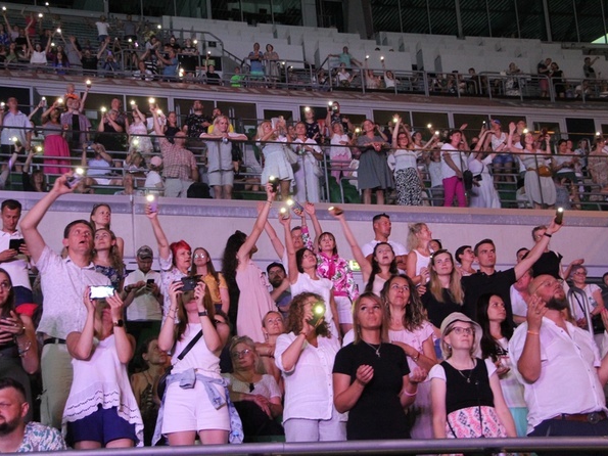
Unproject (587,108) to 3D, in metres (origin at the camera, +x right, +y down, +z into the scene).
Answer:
(6.41, -2.69, 22.05)

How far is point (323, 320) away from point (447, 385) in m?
1.41

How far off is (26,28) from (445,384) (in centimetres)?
1618

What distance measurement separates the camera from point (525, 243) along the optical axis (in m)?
14.1

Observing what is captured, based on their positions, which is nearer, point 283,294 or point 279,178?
point 283,294

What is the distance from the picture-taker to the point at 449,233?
1378 centimetres

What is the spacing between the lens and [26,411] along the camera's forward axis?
5.28 m

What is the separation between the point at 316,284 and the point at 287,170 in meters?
4.67

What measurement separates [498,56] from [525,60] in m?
0.75

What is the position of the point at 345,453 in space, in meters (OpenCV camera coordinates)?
(0.19, 1.03, 4.46)

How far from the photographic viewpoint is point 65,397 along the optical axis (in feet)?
21.7

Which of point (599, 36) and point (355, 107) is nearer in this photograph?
point (355, 107)

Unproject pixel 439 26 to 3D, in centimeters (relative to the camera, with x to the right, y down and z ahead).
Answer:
(377, -560, 2699)

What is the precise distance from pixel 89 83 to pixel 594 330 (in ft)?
25.8

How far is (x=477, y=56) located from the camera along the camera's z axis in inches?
946

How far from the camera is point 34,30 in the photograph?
776 inches

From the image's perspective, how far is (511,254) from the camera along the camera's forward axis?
14022mm

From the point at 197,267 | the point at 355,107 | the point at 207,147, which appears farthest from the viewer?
the point at 355,107

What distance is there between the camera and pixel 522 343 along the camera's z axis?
632 centimetres

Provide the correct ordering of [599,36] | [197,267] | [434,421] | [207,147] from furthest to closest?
[599,36] → [207,147] → [197,267] → [434,421]

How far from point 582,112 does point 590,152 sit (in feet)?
19.5

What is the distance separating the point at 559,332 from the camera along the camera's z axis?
6341mm

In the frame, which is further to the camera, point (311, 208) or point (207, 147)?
point (207, 147)
